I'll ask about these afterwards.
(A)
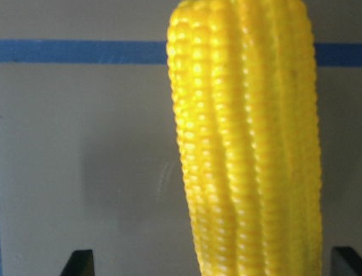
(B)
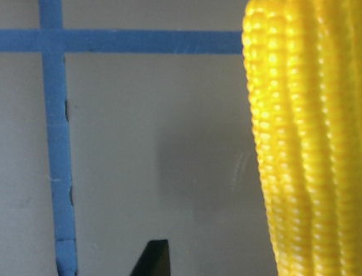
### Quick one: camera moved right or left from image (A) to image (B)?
left

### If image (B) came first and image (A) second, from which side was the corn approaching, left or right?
right

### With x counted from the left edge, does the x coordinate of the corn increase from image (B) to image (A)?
no

